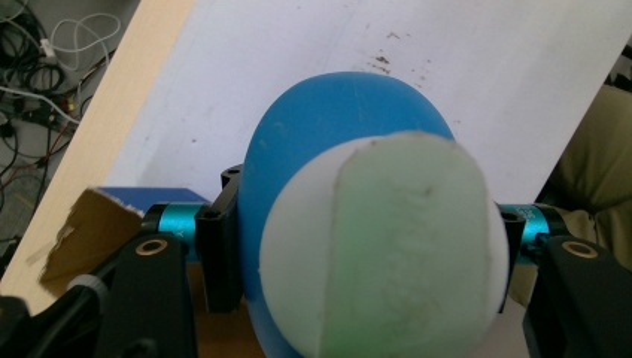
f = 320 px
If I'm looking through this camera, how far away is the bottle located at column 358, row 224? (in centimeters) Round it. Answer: 6 cm
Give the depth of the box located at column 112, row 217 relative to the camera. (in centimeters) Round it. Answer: 32 cm
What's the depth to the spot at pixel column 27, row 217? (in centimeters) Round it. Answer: 121 cm
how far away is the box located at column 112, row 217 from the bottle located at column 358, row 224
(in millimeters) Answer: 338 mm
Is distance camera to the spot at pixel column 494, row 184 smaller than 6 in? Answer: no
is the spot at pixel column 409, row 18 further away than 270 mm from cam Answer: yes
